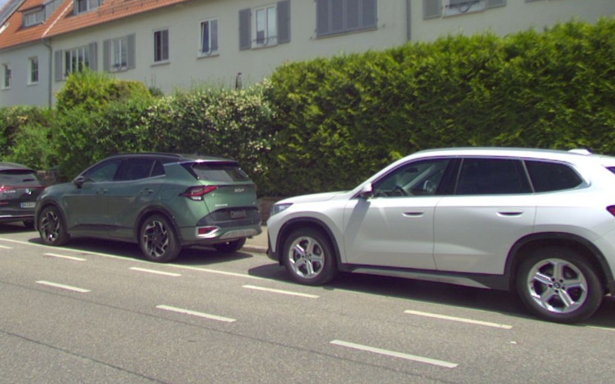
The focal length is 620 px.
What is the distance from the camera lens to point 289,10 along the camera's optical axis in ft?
72.3

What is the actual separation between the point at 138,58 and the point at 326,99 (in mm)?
17170

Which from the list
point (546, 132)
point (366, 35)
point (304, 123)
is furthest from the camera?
point (366, 35)

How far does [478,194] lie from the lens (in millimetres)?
6755

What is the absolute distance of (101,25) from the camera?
27995mm

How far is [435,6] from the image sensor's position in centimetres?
1919

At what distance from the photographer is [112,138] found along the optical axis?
14.9 meters

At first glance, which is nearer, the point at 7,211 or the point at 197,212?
the point at 197,212

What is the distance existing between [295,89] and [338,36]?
374 inches

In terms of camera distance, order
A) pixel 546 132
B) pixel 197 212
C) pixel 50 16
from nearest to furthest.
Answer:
pixel 197 212 → pixel 546 132 → pixel 50 16

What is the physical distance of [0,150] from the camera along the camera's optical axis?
2190 centimetres

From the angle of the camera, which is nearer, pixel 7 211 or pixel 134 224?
pixel 134 224

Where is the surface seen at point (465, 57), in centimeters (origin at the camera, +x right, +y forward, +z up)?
(251, 1055, 214)

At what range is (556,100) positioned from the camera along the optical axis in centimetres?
996

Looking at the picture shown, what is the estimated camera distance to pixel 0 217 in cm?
1171

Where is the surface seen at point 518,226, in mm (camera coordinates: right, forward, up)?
(1984, 6507, -304)

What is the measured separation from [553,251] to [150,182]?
5.43m

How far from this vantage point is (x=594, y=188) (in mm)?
6369

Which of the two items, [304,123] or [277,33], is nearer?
[304,123]

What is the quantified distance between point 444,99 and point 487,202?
439 centimetres

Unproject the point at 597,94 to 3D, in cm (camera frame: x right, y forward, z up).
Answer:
(409, 974, 140)

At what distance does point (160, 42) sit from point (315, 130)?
1626 centimetres

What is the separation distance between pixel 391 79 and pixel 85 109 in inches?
336
